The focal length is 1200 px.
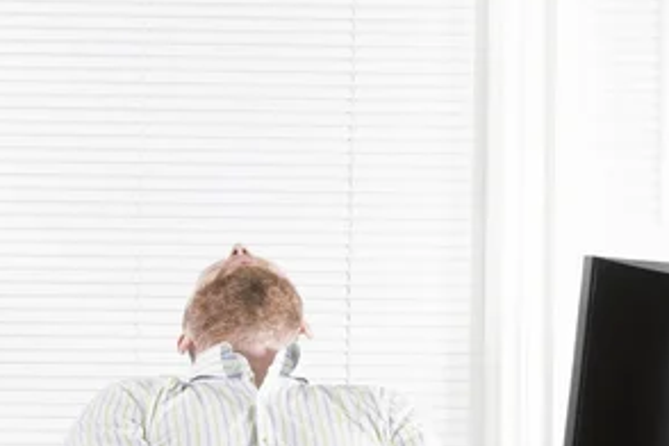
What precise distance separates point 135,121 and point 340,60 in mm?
482

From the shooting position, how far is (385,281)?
8.89 feet

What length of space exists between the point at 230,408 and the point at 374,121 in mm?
844

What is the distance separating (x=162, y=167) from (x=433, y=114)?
0.62 m

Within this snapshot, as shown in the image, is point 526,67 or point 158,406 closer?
point 158,406

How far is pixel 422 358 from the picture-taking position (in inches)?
106

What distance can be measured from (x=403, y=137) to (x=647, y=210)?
57 centimetres

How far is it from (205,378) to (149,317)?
1.49 ft

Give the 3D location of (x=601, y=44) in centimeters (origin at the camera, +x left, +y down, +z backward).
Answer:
(-60, -40, -278)

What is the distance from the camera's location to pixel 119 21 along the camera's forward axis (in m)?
2.69

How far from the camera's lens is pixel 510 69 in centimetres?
271

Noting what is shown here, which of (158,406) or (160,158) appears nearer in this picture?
(158,406)

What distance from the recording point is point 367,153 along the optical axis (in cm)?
273

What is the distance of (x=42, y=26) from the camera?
2670mm

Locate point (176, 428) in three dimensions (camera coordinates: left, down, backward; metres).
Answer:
(0.28, 0.37, -2.12)

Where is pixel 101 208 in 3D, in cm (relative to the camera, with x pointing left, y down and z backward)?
(52, -3, -266)

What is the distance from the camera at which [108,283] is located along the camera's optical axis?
8.68 ft

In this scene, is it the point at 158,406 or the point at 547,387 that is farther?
the point at 547,387

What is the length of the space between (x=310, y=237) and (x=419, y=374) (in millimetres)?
394

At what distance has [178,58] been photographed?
2.69 m

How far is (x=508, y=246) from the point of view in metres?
2.68
